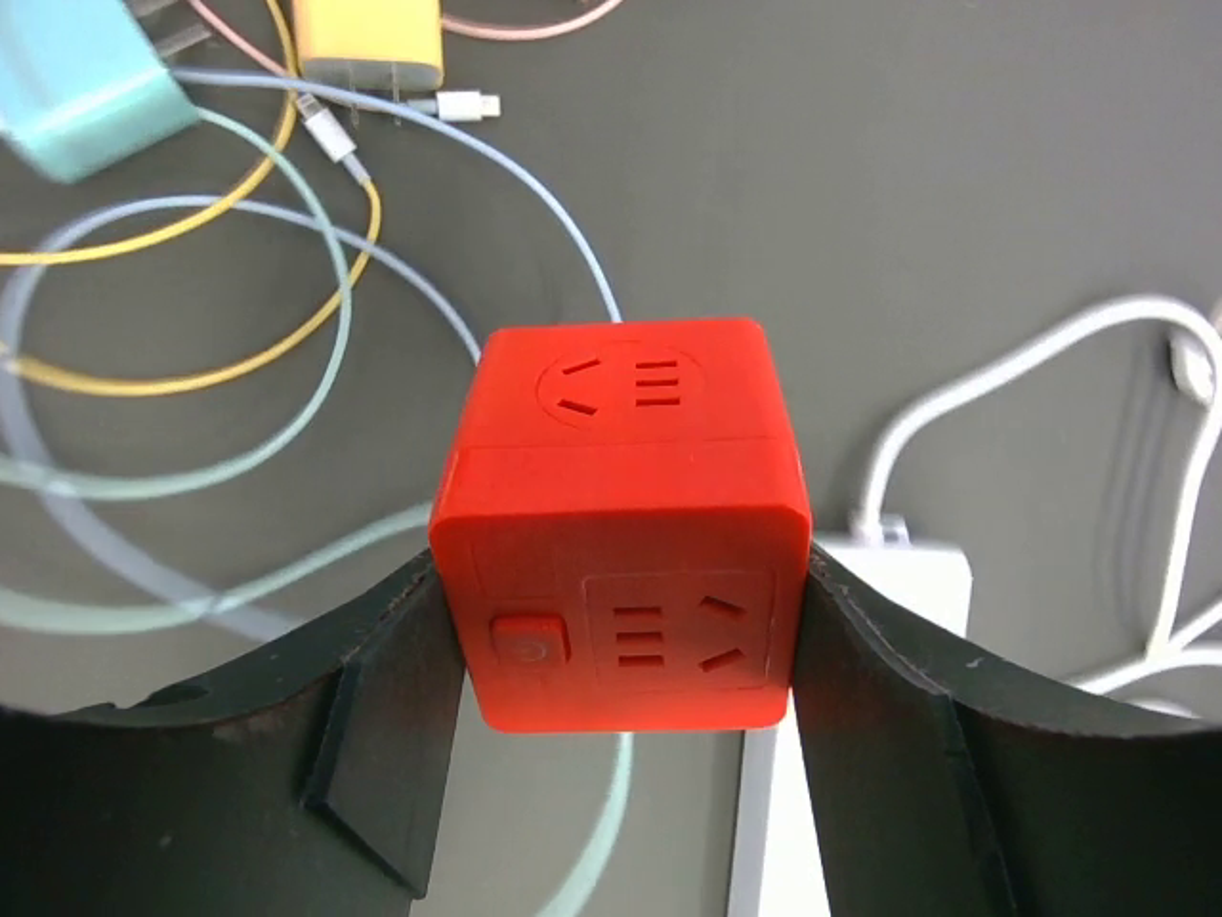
Which is it in the photo: is the red cube adapter to the left or to the right of the teal charger? Answer in JSON. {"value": "right"}
Would a robot that picked up the red cube adapter and carried it to the teal charger need to move it farther from the camera or closer to the camera? Answer in JSON. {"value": "farther"}
Suppose the fingers open to 1.3 inches. Is the red cube adapter too wide to slip between them? Answer in JSON. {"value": true}
In the image, does the teal charger appear up or down from the red cube adapter? Answer in JSON. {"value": "up"}
